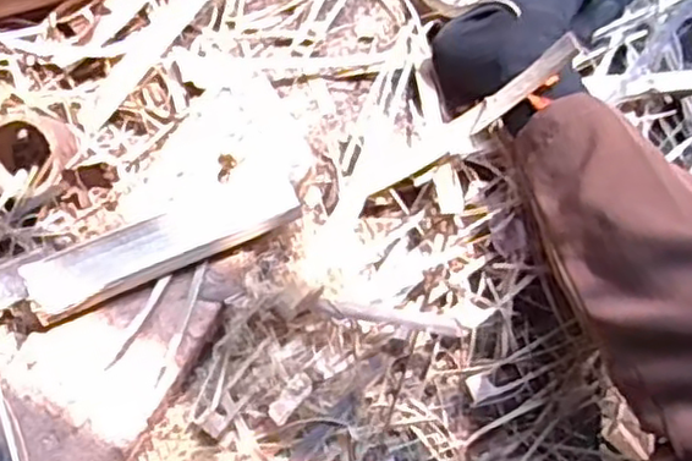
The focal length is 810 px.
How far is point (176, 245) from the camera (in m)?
0.652
